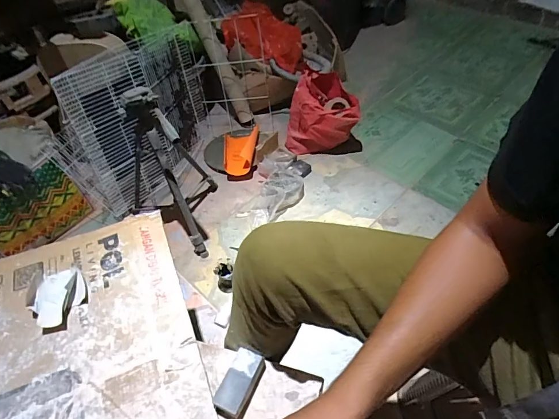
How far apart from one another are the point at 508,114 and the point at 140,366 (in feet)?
5.704

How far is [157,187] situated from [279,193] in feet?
1.459

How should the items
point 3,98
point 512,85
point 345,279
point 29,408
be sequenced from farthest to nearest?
1. point 512,85
2. point 3,98
3. point 29,408
4. point 345,279

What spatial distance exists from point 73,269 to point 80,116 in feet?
1.797

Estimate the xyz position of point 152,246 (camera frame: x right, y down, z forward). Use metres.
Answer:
(-0.251, 0.073, 0.719)

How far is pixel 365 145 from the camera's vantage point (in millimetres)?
1515

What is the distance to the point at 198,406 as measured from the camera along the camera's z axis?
1.776ft

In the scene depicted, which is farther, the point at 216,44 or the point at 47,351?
the point at 216,44

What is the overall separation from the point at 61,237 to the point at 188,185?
0.480 m

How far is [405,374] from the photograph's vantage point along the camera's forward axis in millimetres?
338

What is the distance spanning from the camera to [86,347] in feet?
1.970

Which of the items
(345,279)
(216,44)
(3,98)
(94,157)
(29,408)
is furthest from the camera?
(216,44)

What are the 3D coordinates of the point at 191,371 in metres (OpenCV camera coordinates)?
(-0.138, 0.253, 0.570)

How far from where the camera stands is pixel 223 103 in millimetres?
1555

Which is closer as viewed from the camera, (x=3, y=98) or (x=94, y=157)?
(x=94, y=157)

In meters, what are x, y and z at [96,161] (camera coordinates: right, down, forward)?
(-0.570, -0.151, 1.132)

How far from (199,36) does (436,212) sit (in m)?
1.093

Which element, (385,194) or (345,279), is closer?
(345,279)

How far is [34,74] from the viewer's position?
1246mm

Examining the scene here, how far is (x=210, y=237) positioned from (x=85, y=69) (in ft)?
2.072

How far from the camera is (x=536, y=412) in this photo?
37.0cm

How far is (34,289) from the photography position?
2.050 feet

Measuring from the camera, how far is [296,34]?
1.667m
